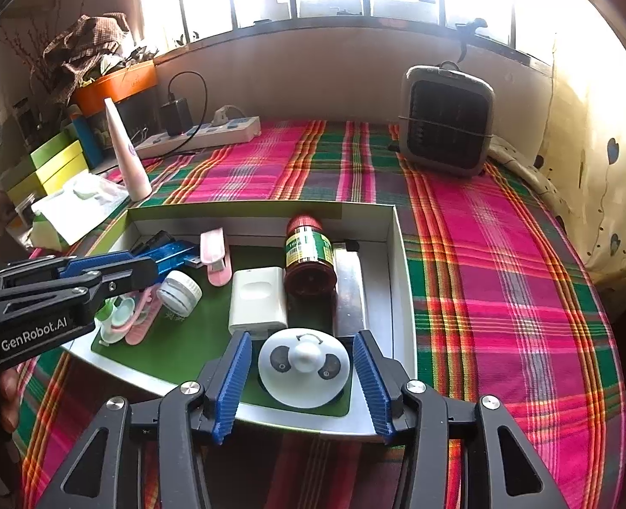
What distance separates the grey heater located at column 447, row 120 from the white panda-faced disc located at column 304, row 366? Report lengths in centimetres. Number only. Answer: 29.6
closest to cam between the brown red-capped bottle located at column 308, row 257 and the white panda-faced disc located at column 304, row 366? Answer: white panda-faced disc
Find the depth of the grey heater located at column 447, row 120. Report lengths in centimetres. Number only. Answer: 24.9
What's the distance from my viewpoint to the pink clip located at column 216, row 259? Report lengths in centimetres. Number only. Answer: 16.2
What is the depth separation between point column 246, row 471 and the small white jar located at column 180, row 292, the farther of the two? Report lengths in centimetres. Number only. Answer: 5.6
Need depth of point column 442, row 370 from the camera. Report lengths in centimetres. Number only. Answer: 12.8
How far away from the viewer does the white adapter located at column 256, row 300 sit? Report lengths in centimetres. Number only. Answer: 14.3
